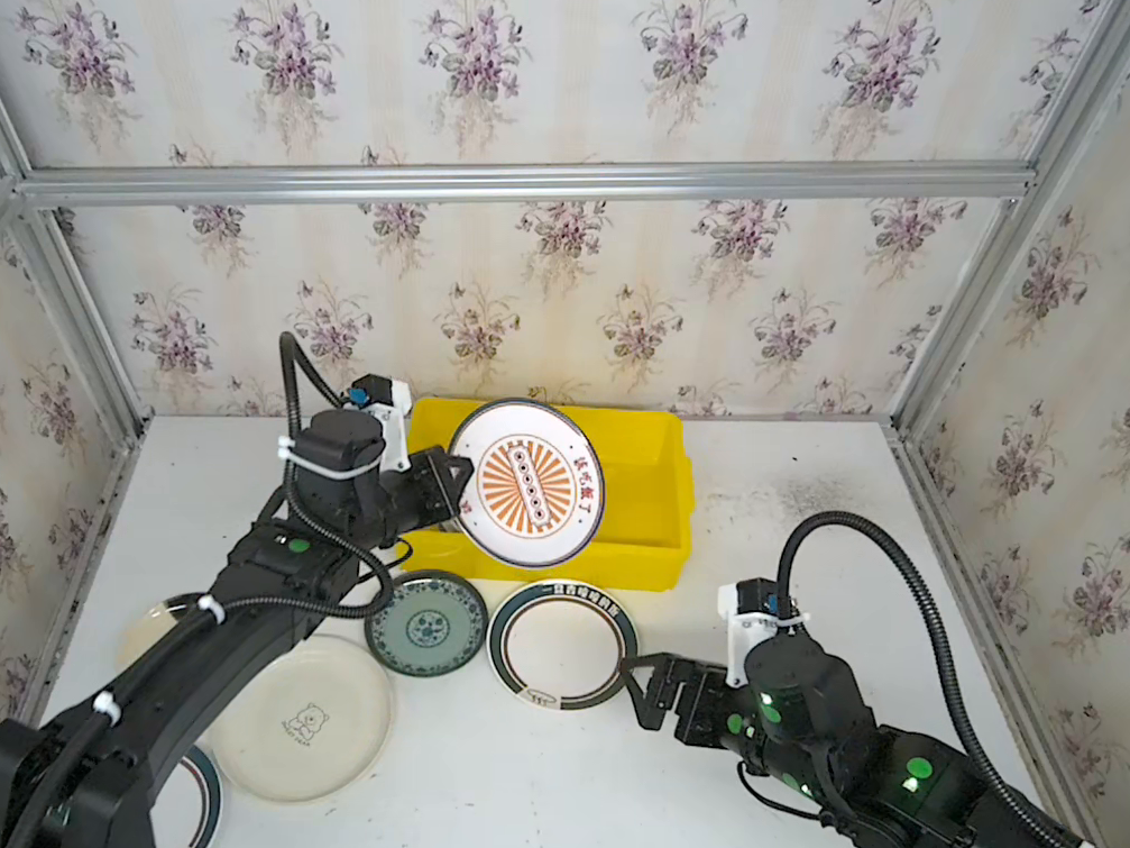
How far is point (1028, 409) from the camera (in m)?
1.041
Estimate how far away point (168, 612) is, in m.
0.999
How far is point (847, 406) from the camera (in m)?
1.294
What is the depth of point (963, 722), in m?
0.521
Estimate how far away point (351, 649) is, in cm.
96.4
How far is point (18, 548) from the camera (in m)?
0.994
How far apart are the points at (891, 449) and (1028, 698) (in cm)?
39.7
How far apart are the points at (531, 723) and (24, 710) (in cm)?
60.5
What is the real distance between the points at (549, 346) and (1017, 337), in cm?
61.1
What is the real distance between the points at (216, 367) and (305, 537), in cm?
68.2
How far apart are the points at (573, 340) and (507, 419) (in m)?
0.399
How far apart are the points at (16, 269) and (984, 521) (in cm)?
129.7
